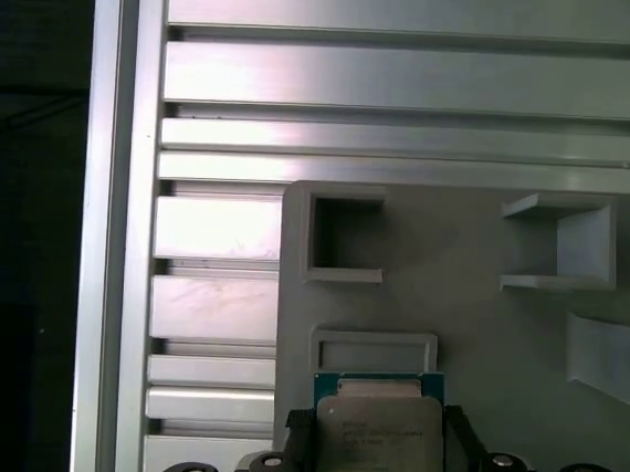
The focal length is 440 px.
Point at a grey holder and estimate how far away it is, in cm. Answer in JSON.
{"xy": [566, 231], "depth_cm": 20.5}
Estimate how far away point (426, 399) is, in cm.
14.7
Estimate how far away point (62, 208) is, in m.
1.070
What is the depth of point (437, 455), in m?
0.145
